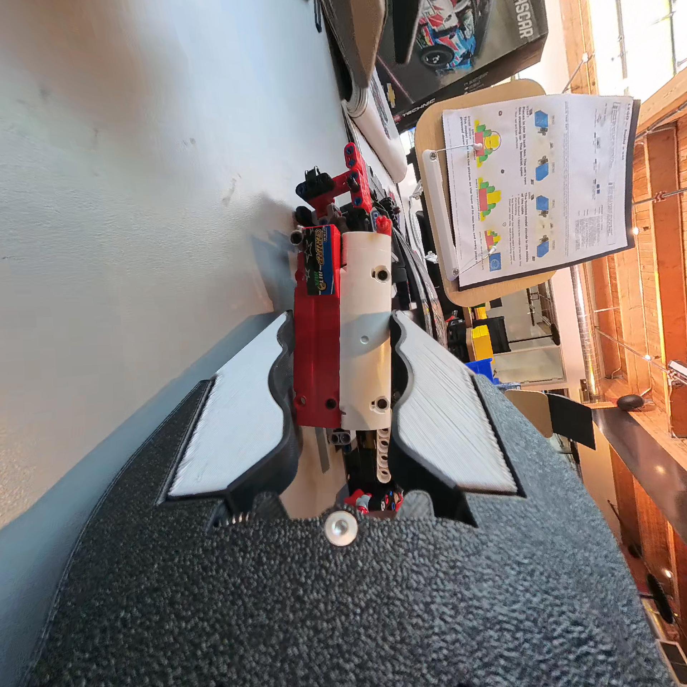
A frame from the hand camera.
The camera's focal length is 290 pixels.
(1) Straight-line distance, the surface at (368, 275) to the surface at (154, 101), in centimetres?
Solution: 10.7 centimetres.
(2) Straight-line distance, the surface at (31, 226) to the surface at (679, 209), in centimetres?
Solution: 630.7 centimetres.
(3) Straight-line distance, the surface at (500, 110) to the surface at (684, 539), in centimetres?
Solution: 543.6 centimetres.
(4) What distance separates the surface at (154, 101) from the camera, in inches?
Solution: 4.3 inches.
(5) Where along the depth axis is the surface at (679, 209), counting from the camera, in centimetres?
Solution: 392.7 centimetres.
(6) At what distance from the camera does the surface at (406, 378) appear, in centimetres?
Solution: 9.8 centimetres.
